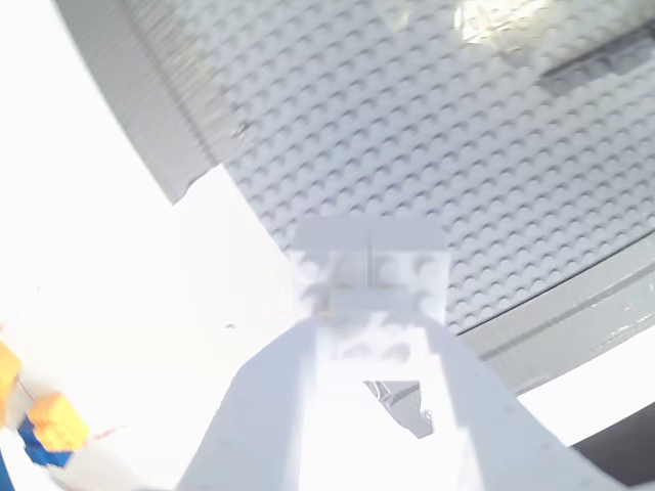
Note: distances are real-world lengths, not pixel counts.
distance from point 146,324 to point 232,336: 0.048 metres
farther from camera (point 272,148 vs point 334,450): Point 334,450
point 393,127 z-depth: 0.202 metres
